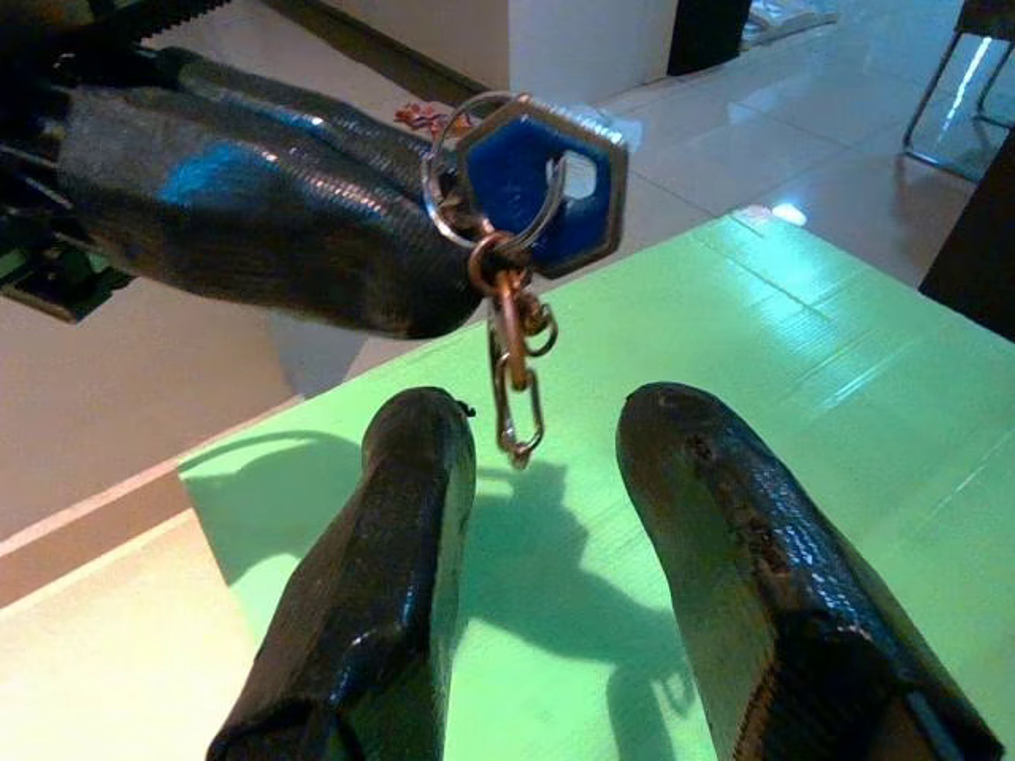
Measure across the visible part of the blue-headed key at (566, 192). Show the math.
True size ≈ 2.3 cm
Edge pixels: (492, 115), (617, 244)
Size in the image = √((617 − 492)² + (244 − 115)²) = 180 px
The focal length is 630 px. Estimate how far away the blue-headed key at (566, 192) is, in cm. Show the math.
Depth = focal length × true size ÷ size in the image = 630 × 2.3 ÷ 180 = 8.1 cm
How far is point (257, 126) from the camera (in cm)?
9.1
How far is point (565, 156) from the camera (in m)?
0.08
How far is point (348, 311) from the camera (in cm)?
9.1
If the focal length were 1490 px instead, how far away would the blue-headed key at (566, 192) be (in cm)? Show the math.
Depth = focal length × true size ÷ size in the image = 1490 × 2.3 ÷ 180 = 19.0 cm
